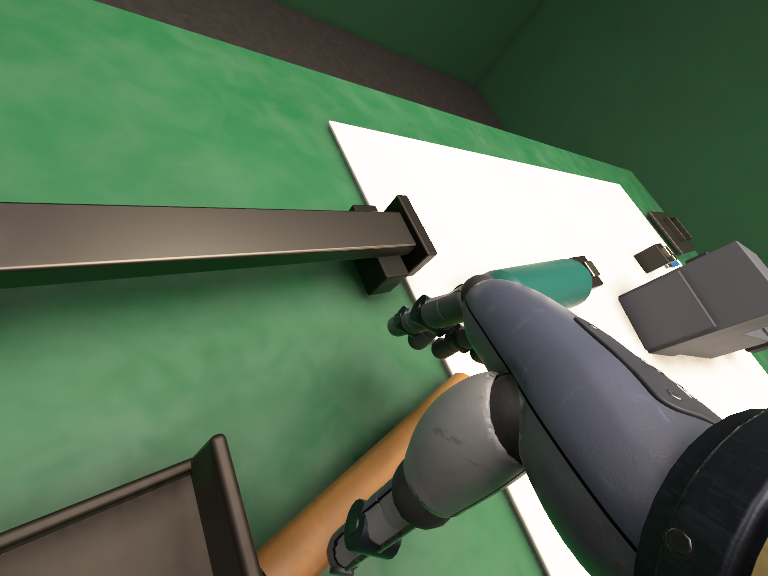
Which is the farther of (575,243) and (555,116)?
(555,116)

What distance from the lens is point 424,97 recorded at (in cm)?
255.2

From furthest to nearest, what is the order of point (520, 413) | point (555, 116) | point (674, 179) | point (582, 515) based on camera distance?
1. point (555, 116)
2. point (674, 179)
3. point (520, 413)
4. point (582, 515)

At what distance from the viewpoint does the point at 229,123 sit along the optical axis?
30.8 cm

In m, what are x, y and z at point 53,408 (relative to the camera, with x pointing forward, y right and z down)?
(0.159, -0.151, 0.055)

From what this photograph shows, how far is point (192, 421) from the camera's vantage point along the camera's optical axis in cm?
18.4

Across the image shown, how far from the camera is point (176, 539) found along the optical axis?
14.7 cm

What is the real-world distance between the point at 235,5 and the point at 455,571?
242.7 cm

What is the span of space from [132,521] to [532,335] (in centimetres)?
17.3

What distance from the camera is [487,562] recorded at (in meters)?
0.233

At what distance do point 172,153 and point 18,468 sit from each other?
21.1 centimetres

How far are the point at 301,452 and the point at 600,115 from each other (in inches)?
127.94

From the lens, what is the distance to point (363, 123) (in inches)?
16.97

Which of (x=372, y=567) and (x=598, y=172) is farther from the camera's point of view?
(x=598, y=172)

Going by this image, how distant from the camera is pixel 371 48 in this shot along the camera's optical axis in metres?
2.480

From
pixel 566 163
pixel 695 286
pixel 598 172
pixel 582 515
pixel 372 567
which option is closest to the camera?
pixel 582 515

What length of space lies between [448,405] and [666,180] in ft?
10.058

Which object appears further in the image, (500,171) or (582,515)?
(500,171)

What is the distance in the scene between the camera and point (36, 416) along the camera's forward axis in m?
0.155

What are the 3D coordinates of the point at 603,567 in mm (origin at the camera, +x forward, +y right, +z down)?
(63, 40, 50)

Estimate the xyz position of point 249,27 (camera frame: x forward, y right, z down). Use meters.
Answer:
(1.775, -0.685, -1.327)

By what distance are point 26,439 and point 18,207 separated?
9.9cm

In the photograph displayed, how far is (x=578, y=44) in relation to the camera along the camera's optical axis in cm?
266.8
